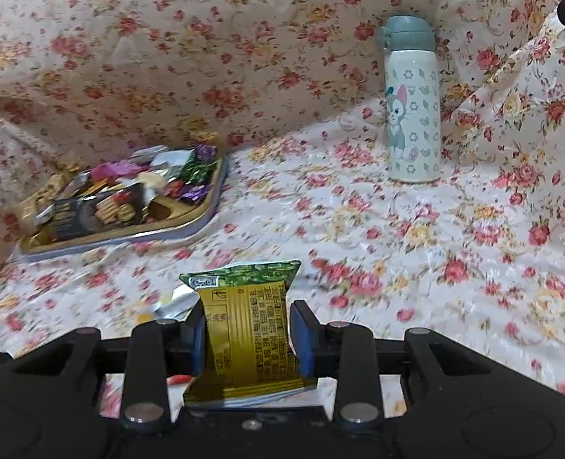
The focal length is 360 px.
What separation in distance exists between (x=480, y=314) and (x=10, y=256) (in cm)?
64.4

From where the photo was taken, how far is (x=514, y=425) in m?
0.048

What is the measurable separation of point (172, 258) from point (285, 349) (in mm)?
290

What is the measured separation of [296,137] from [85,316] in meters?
0.364

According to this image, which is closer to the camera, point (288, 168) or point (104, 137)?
point (288, 168)

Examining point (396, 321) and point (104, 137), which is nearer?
point (396, 321)

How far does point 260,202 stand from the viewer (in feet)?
1.378

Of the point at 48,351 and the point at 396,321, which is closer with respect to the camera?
the point at 48,351

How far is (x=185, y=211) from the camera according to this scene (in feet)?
1.293

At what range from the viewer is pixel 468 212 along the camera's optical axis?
1.133ft

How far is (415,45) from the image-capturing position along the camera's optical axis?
1.152ft

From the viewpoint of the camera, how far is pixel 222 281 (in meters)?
0.130

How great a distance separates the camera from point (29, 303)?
356 millimetres

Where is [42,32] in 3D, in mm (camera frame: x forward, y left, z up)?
(375, 329, 274)

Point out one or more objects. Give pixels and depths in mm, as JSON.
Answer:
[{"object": "green-yellow packet", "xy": [248, 328], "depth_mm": 123}, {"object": "tray", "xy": [128, 235], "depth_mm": 397}, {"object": "floral cloth", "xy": [393, 240], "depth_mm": 343}]

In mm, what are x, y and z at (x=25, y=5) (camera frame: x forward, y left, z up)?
(355, 362, 321)

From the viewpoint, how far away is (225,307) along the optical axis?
0.123m

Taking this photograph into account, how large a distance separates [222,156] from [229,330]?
1.392 ft
